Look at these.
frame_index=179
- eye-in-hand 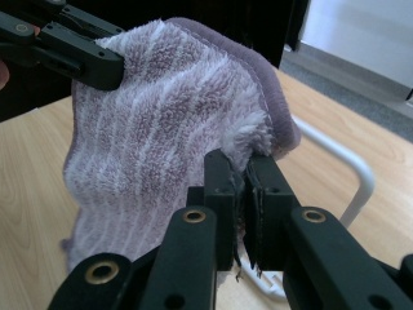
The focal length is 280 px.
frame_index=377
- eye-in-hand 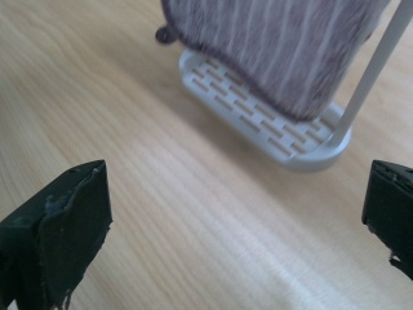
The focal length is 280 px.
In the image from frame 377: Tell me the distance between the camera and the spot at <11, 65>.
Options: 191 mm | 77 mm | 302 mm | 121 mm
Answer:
302 mm
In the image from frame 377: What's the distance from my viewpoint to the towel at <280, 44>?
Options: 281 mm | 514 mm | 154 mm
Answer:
154 mm
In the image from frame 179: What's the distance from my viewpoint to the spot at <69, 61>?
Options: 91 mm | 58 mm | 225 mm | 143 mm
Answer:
143 mm
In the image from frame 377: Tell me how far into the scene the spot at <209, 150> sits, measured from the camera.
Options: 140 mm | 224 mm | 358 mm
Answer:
224 mm
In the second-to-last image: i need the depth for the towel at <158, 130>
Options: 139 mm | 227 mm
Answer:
139 mm
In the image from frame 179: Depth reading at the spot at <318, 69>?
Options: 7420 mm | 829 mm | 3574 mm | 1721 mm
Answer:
1721 mm
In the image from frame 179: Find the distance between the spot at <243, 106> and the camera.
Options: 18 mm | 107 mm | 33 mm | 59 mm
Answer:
107 mm
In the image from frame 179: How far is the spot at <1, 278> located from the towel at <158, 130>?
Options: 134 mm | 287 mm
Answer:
287 mm
